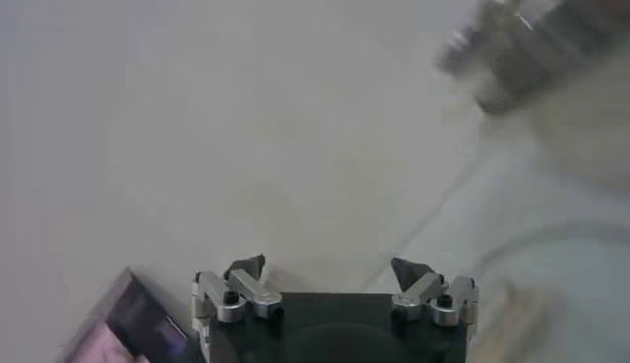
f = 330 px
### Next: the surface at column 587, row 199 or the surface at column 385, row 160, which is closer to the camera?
surface at column 587, row 199

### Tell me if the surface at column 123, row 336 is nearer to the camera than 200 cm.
yep

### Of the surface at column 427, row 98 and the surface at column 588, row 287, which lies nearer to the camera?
surface at column 588, row 287

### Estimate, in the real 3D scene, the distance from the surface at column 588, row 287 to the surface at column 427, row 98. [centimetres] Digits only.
44.8

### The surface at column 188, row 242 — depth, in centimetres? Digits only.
74.4

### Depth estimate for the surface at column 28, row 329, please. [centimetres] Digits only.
84.0

